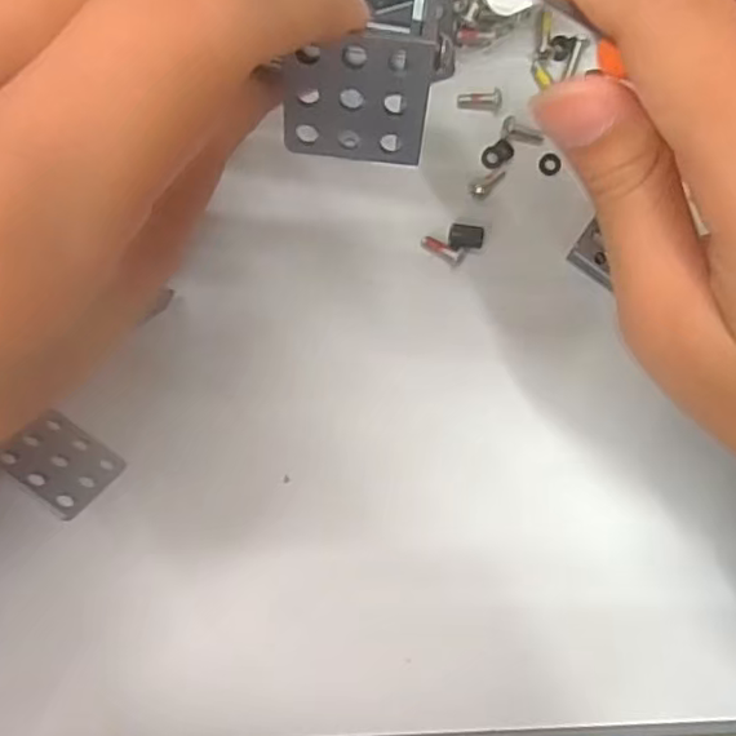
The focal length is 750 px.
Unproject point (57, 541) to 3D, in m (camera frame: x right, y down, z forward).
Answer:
(-0.090, 0.050, 0.216)

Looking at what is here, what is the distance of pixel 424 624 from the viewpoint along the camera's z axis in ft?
0.736

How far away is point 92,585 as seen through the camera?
0.705 ft

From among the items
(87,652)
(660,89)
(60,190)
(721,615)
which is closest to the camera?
(60,190)

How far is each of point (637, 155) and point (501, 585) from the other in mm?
137

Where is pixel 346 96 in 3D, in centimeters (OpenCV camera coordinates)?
(-0.4, -4.9, 13.3)

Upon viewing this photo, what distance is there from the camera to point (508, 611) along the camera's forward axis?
0.228m

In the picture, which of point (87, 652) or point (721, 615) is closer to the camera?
point (87, 652)

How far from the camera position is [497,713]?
0.222 m

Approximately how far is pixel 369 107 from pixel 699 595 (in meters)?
0.186

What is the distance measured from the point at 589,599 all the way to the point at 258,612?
10.1 centimetres

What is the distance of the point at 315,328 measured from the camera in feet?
0.752

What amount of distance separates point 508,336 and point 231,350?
3.40 inches

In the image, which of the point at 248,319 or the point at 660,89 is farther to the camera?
the point at 248,319

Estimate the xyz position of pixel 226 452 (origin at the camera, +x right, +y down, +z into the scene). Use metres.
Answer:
(-0.042, 0.025, 0.223)

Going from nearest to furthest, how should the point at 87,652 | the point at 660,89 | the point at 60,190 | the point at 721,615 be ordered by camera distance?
the point at 60,190, the point at 660,89, the point at 87,652, the point at 721,615

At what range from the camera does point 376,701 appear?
218 millimetres

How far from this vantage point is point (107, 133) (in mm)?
84

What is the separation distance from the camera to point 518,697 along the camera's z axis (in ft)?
0.733

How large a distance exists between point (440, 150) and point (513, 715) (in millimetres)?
174

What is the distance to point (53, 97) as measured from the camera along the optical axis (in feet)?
0.275
